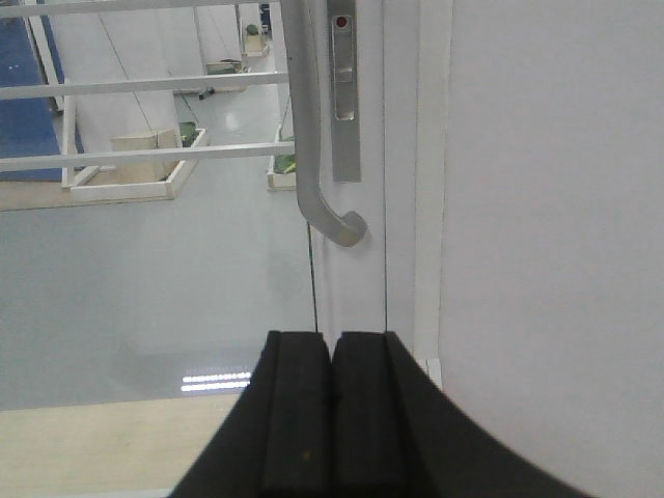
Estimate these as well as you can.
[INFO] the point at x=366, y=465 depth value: 78 mm
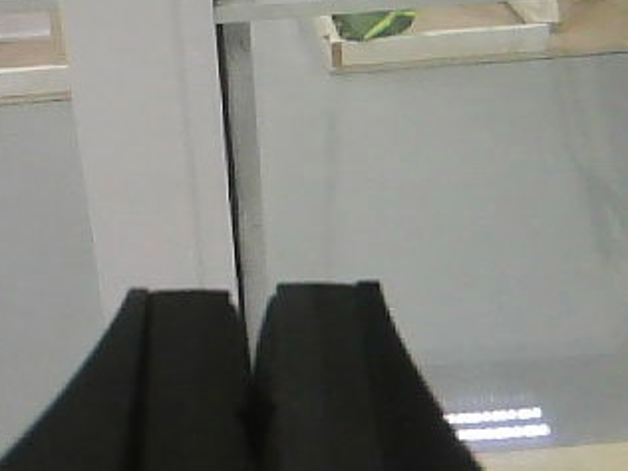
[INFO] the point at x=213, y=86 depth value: 513 mm
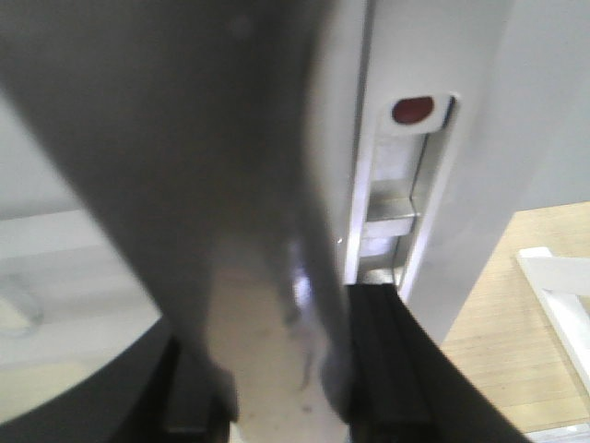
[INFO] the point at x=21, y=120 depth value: 151 mm
